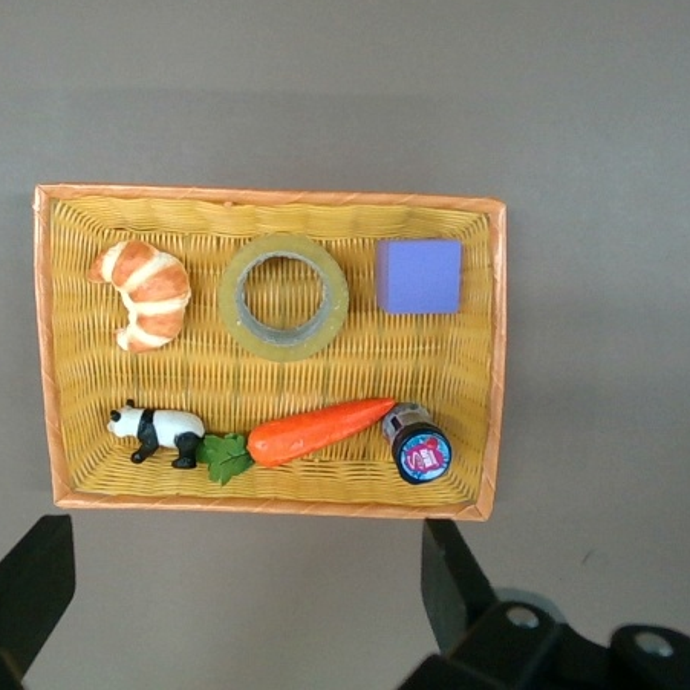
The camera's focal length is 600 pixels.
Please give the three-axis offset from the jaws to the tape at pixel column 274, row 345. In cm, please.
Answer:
You'd move 0.1cm to the right, 1.7cm up and 36.1cm forward.
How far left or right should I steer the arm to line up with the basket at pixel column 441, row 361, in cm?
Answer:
16.0cm to the right.
